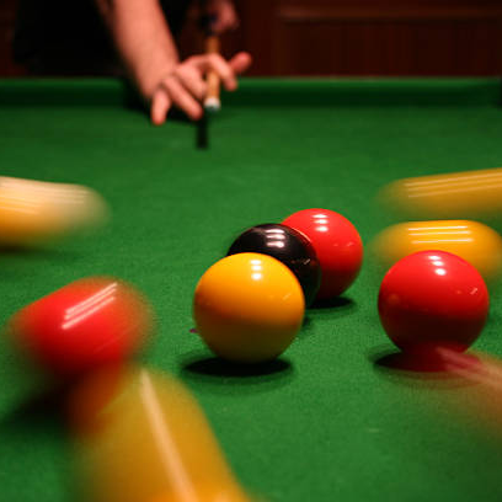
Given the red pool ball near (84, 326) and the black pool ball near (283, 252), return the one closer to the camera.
the red pool ball
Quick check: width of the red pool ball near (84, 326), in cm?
4.3 centimetres
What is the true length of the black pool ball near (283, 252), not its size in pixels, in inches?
1.9 inches
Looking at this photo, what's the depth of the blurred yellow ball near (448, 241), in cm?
74.0 centimetres
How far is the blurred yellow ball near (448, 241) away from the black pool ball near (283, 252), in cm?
10.5 centimetres
